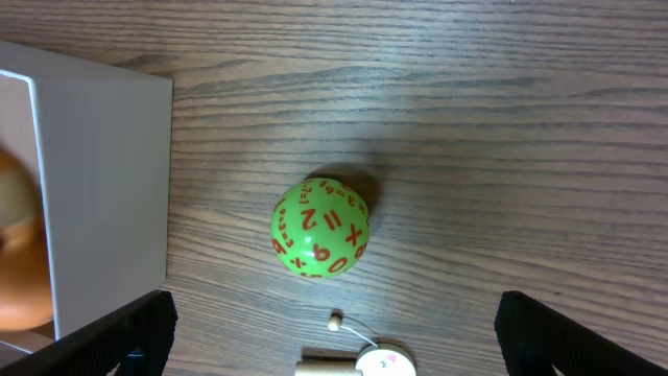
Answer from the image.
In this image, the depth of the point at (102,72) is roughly 0.213 m.
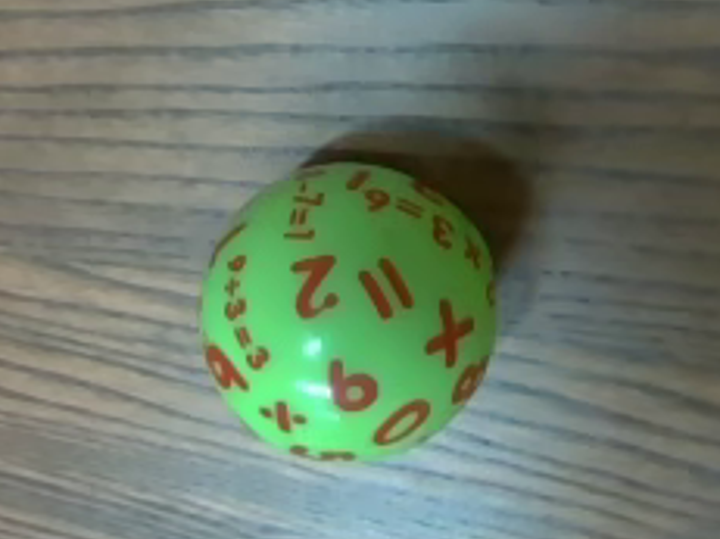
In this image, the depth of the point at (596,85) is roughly 0.229 m.
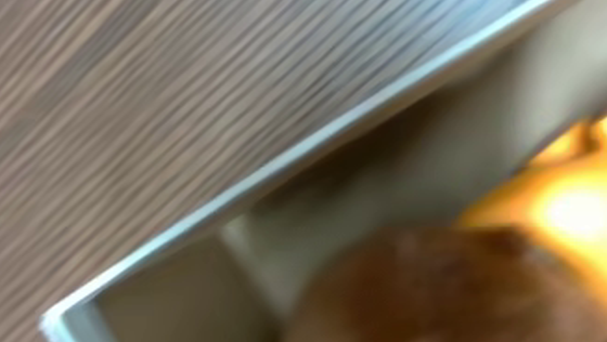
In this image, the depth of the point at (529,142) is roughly 0.210 m.
